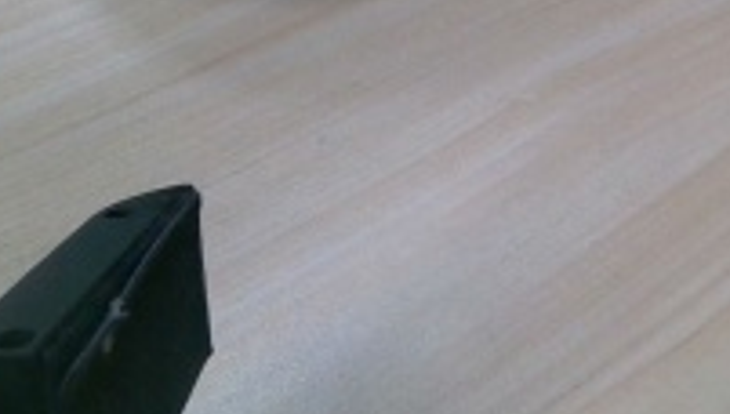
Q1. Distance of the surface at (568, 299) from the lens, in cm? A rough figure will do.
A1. 16 cm, roughly.

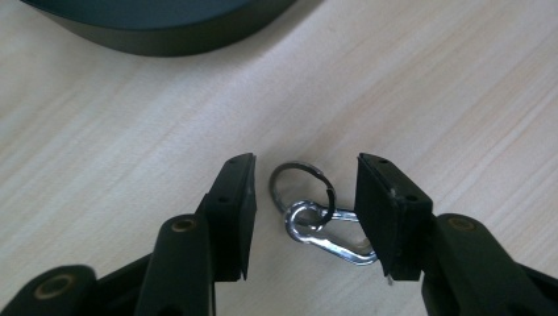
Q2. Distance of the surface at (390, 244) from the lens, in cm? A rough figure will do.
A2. 8 cm, roughly.

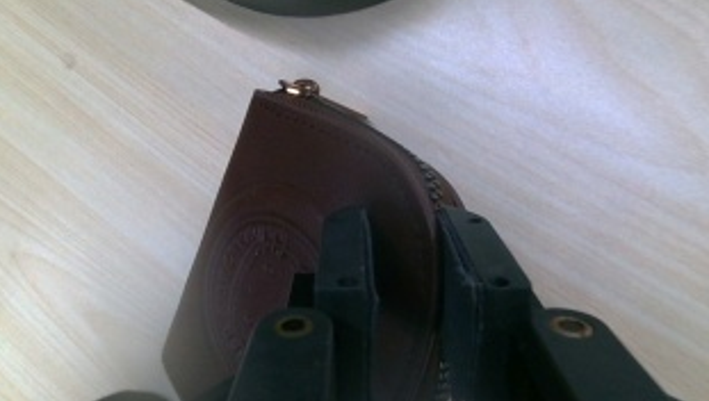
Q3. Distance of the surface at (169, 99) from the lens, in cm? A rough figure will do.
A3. 18 cm, roughly.

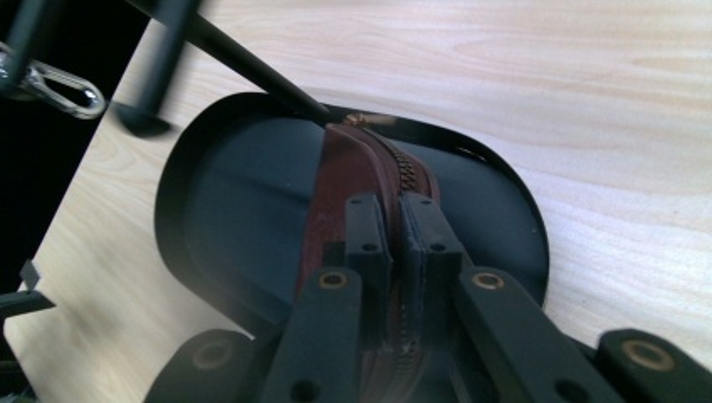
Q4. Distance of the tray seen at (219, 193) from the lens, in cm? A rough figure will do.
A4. 31 cm, roughly.

